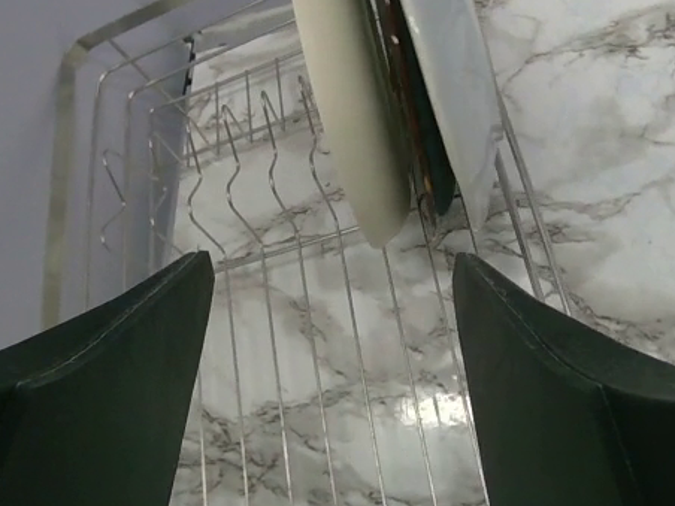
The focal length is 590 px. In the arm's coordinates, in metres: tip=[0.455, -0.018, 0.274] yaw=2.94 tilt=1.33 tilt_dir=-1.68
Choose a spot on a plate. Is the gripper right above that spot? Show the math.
Plate: pixel (347, 69)
Going straight down, the gripper lands at: (486, 386)
Error right in the image ≈ -0.021 m
Error up in the image ≈ 0.113 m
Image right, in the arm's axes = (cos(yaw), sin(yaw)) = (cos(2.94), sin(2.94)) = (-0.980, 0.200)
Image up, in the arm's axes = (-sin(yaw), cos(yaw)) = (-0.200, -0.980)
Move = error right × image right + error up × image up = -0.021 × (-0.980, 0.200) + 0.113 × (-0.200, -0.980) = (-0.002, -0.115) m
New position = tip + move = (0.455, -0.018) + (-0.002, -0.115) = (0.453, -0.133) m
Length of the move = √((-0.002)² + (-0.115)²) = 0.115 m
Lined up (within 0.02 m)? 0.115 ≥ 0.02, so no
